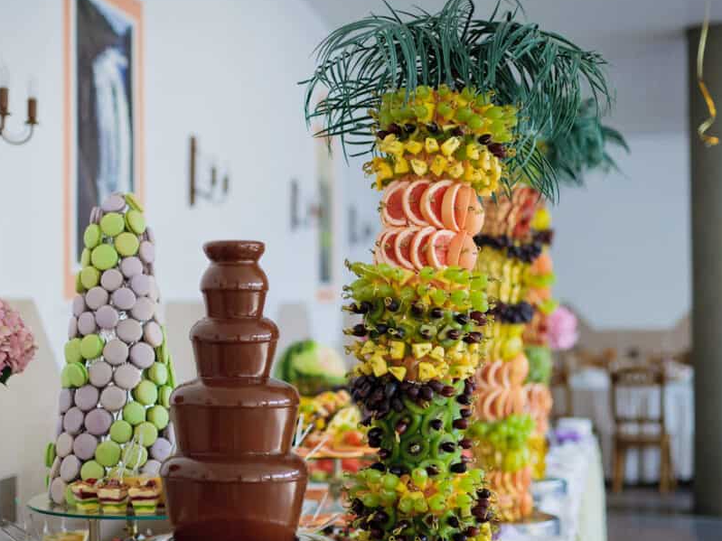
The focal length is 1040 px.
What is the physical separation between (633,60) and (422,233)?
6468 mm

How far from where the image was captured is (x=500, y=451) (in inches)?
118

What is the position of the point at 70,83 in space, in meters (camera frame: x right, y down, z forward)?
(-0.90, -0.58, 3.18)

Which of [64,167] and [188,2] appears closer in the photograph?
[64,167]

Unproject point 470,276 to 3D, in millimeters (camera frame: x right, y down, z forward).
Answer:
(203, 12, 1933)

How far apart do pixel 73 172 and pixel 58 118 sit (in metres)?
0.18

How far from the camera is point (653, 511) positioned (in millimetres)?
7330

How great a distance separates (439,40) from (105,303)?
851mm

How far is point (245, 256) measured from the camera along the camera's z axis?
1.63m

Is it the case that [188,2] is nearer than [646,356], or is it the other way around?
[188,2]

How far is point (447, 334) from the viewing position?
187cm

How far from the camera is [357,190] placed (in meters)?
10.0

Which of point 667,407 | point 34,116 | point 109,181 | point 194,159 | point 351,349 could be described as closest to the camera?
point 351,349

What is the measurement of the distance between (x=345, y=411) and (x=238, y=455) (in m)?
1.70

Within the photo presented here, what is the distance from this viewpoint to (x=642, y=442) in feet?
26.5

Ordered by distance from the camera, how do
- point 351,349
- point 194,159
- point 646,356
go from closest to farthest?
point 351,349
point 194,159
point 646,356

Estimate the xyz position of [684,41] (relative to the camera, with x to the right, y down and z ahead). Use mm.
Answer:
(2253, -1599, 7329)

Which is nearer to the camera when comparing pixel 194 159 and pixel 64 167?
pixel 64 167

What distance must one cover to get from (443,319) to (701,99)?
18.8ft

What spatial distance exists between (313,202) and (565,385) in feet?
10.7

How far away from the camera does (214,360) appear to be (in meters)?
1.59

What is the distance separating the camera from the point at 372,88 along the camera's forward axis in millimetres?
2099

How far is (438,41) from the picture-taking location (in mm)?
2026
